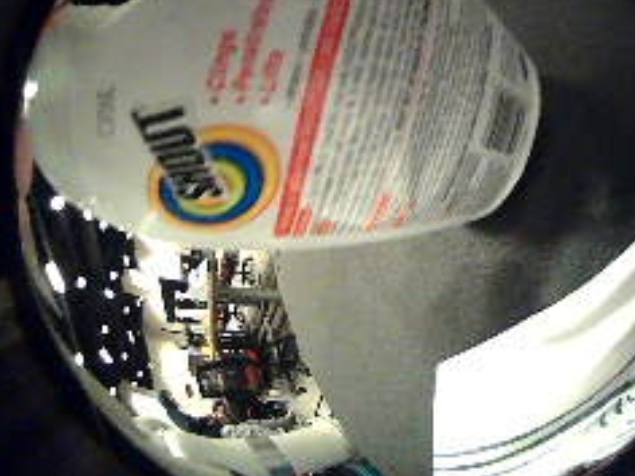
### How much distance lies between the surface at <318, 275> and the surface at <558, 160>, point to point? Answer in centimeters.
roughly 27 centimeters

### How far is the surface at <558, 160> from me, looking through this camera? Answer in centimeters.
roughly 5 centimeters

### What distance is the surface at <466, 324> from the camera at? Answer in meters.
roughly 0.11 meters

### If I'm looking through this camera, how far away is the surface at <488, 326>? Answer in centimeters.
roughly 10 centimeters

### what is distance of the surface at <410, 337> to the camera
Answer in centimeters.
roughly 15 centimeters

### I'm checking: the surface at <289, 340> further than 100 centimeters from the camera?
yes

